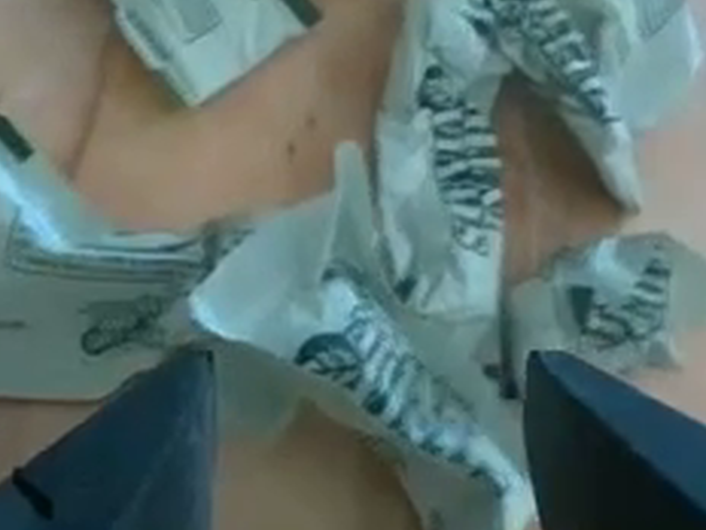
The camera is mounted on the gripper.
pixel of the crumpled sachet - 351,330
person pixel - Person not visible.
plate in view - NO.
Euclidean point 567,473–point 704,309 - 7 centimeters.
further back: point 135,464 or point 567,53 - Point 567,53.
